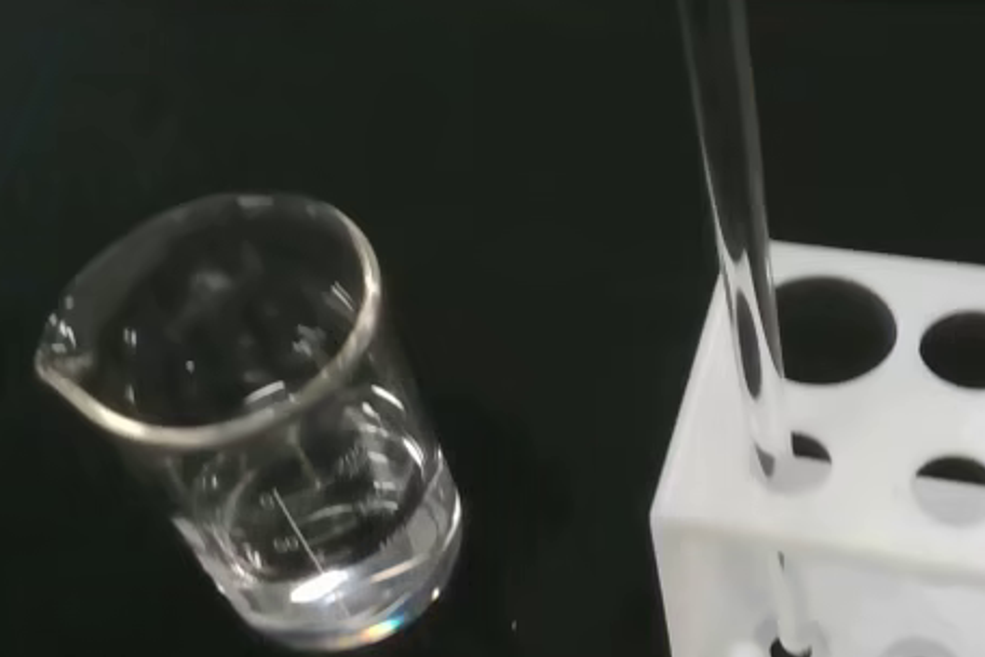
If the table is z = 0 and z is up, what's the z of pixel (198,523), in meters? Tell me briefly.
Its height is 0.060 m.

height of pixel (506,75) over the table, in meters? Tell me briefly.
It's 0.000 m up.

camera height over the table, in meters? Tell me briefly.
The camera is at 0.298 m.

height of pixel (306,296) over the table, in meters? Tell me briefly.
It's 0.070 m up.

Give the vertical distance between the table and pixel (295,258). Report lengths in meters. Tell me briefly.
It's 0.083 m up.

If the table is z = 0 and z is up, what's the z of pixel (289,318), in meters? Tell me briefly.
It's 0.063 m up.

